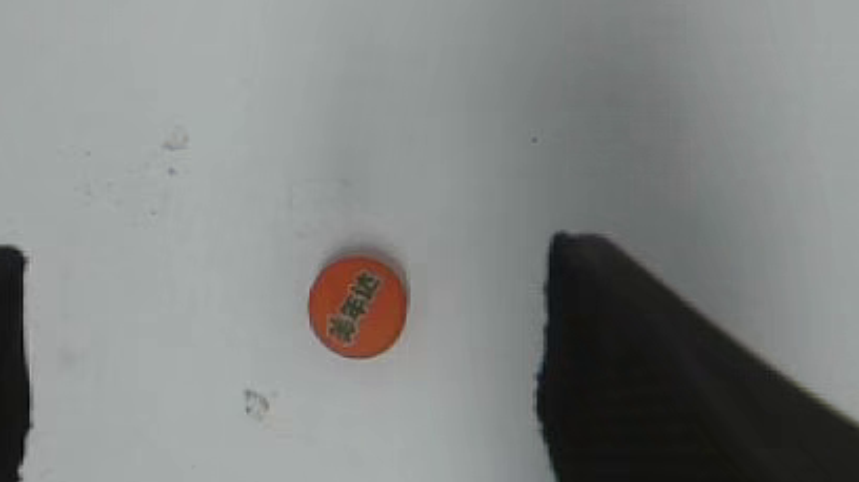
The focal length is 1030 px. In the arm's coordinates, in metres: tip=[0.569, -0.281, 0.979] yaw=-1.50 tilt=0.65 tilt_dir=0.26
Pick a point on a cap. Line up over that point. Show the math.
Cap: at (354, 302)
Going straight down, the gripper lands at: (367, 322)
Offset right in the image ≈ -0.004 m
Offset up in the image ≈ 0.006 m
Image right, in the arm's axes = (cos(yaw), sin(yaw)) = (cos(-1.50), sin(-1.50)) = (0.071, -0.997)
Image up, in the arm's axes = (-sin(yaw), cos(yaw)) = (0.997, 0.071)
Move = offset right × image right + offset up × image up = -0.004 × (0.071, -0.997) + 0.006 × (0.997, 0.071) = (0.006, 0.004) m
Goal = tip + move = (0.569, -0.281) + (0.006, 0.004) = (0.575, -0.277) m
Length of the move = √(0.006² + 0.004²) = 0.007 m
Lined up before moving (within 0.02 m)? 0.007 < 0.02, so yes
